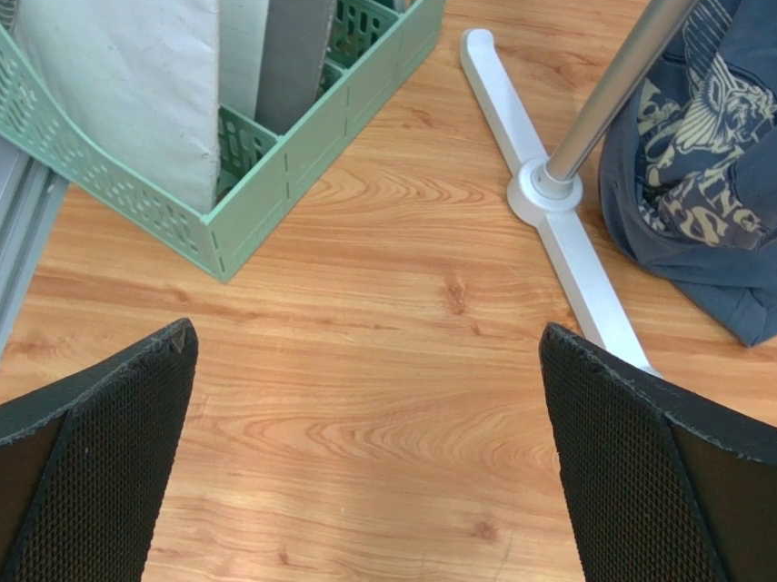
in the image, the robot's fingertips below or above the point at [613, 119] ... below
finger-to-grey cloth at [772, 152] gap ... 10.2 inches
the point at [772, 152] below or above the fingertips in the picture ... above
